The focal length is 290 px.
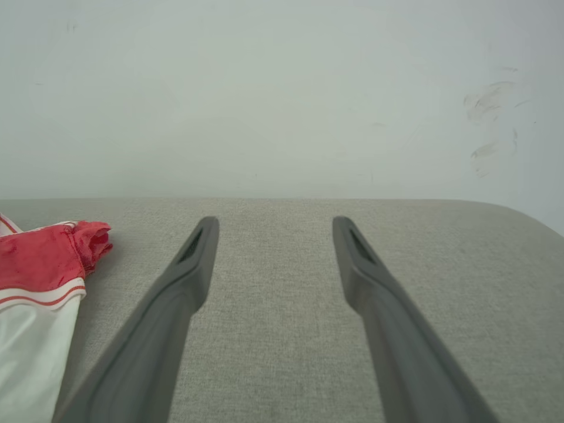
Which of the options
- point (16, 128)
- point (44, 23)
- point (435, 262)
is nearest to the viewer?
point (435, 262)

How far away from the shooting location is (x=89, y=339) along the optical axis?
7.94 inches

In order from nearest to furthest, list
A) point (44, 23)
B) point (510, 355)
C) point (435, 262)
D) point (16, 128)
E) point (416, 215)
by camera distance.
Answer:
point (510, 355) → point (435, 262) → point (416, 215) → point (44, 23) → point (16, 128)

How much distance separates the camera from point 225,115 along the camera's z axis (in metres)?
0.536

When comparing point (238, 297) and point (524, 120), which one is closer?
point (238, 297)

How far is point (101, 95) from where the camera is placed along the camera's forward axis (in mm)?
525

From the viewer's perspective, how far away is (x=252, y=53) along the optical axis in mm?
486

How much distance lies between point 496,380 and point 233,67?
0.533 m

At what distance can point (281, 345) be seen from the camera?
0.202 m

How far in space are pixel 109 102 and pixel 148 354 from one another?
0.611 metres

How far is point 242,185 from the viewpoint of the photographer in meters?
0.603

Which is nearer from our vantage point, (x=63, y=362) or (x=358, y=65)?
(x=63, y=362)

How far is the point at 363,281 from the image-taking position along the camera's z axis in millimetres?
79

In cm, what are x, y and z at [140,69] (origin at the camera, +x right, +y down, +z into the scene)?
(-25.8, -25.9, 50.2)

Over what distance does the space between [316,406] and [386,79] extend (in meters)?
0.507

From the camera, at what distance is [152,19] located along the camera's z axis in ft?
1.524

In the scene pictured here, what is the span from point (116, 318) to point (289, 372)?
0.465ft

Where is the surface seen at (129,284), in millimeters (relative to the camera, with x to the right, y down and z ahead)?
(-138, 65, 251)

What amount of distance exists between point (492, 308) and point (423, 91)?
0.405 m

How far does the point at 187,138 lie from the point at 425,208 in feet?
1.451

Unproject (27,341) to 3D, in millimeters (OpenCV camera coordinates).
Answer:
(-176, 90, 184)

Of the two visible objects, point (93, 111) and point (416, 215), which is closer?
point (416, 215)

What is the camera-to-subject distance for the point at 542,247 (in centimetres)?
32.3
